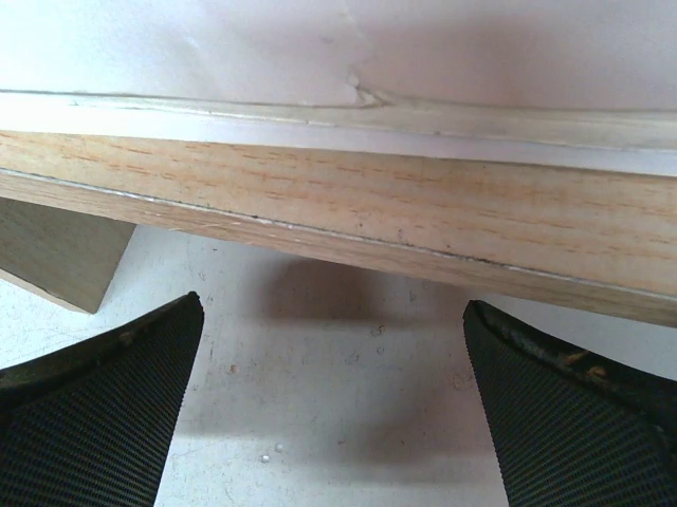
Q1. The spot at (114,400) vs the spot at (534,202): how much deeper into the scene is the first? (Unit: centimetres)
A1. 3.0 centimeters

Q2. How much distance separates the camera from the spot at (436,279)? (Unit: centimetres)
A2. 6.9 centimeters

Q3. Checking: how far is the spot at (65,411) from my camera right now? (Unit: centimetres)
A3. 7.5 centimeters

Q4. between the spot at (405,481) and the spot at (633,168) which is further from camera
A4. the spot at (405,481)

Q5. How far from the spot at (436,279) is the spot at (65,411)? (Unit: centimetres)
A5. 7.0 centimeters

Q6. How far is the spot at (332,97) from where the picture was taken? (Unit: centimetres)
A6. 6.0 centimeters

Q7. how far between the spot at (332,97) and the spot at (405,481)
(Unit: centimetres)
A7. 14.7 centimeters

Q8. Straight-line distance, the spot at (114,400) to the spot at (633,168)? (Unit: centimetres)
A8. 10.7 centimeters

